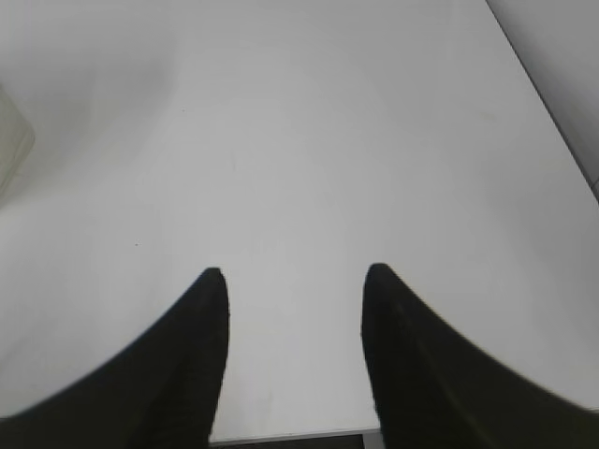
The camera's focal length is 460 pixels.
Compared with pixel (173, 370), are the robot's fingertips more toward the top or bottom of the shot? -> The robot's fingertips are closer to the top edge than pixel (173, 370).
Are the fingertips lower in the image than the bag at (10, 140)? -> Yes.
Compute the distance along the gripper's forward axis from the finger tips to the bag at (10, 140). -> 32.7 cm in the pointing direction.
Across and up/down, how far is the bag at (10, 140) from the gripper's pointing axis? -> Shift 26.1 cm left and 4.9 cm down.
